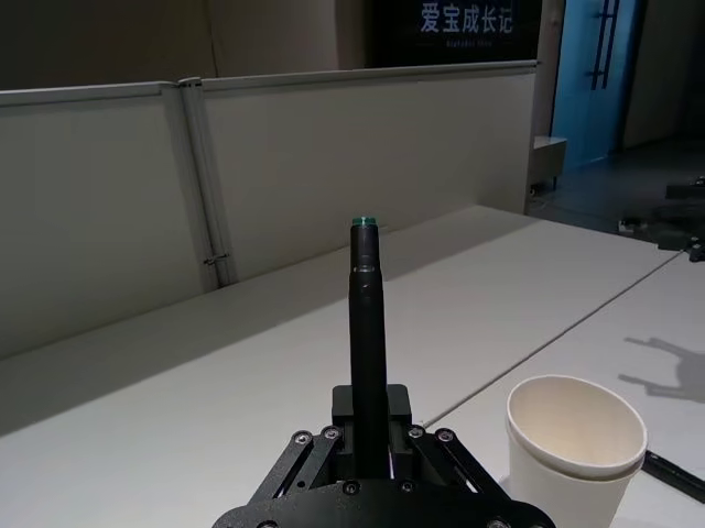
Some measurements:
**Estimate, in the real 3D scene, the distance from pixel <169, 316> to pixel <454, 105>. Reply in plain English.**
The distance is about 79.8 centimeters.

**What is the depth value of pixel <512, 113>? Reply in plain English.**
Somewhere near 118.9 centimeters.

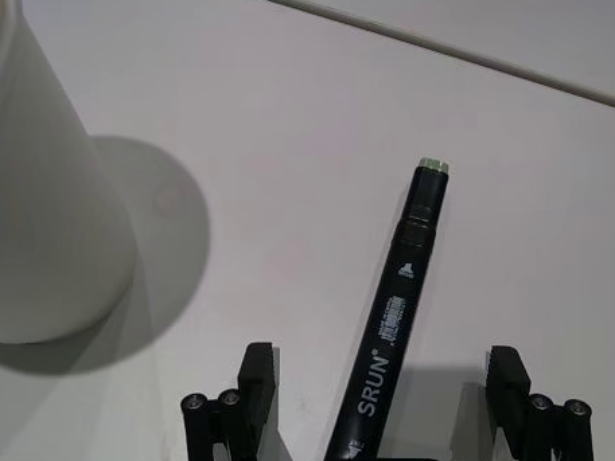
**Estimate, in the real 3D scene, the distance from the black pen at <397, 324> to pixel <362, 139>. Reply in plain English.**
The distance is about 8.7 centimeters.

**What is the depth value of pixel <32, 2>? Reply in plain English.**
Somewhere near 26.1 centimeters.

